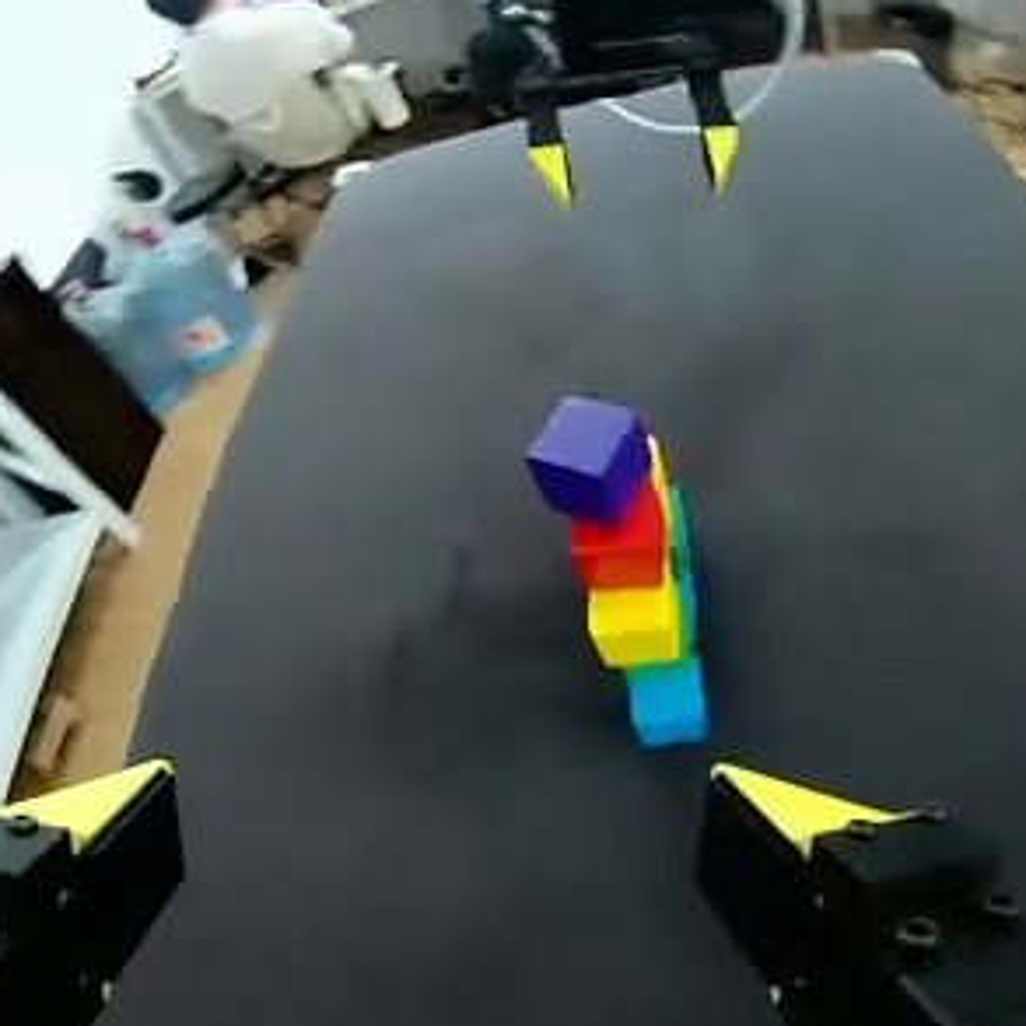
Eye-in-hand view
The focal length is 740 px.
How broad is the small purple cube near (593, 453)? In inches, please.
About 1.5 in, judging by the image.
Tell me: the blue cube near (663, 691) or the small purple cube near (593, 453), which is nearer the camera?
The small purple cube, I think.
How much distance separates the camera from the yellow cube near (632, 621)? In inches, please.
It's about 10.3 in away.
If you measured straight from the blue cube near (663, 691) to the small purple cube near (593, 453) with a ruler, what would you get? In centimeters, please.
Straight line: 12.1 cm.
